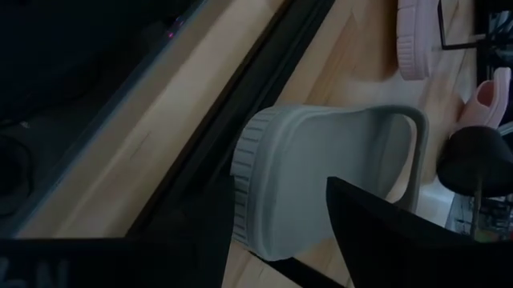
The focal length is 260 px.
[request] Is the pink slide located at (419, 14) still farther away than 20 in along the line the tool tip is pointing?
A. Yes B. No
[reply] B.
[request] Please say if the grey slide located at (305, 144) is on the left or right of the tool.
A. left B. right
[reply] B.
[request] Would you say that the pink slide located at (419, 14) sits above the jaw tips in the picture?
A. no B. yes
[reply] B.
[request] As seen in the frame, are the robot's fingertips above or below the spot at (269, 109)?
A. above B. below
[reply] B.
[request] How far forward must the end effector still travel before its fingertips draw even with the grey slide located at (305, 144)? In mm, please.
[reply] 25 mm.
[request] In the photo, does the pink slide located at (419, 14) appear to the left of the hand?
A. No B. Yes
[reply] A.
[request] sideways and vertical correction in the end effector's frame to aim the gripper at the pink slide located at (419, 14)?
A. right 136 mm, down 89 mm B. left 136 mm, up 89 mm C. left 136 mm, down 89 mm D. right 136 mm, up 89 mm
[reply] D.
